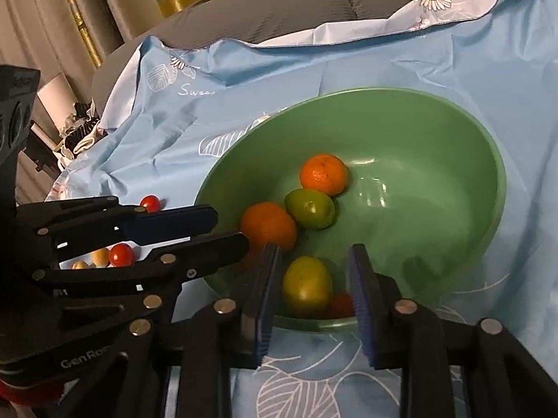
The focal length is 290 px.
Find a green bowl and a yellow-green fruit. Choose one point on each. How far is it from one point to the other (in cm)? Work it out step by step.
Green bowl: pixel (423, 198), depth ≈ 22.7 cm
Yellow-green fruit: pixel (314, 211), depth ≈ 22.3 cm
Gap in the image plane ≈ 9.1 cm
Depth gap = 22.7 − 22.3 = 0.4 cm
Straight-line distance = √(gap in the image plane² + depth gap²) = √(9.1² + 0.4²) = 9.1 cm
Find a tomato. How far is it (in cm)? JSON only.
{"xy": [122, 255], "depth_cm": 25.3}
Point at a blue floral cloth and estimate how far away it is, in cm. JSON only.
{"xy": [526, 37], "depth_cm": 36.5}
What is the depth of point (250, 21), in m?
0.526
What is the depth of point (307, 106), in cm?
25.0
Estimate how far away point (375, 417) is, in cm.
11.9
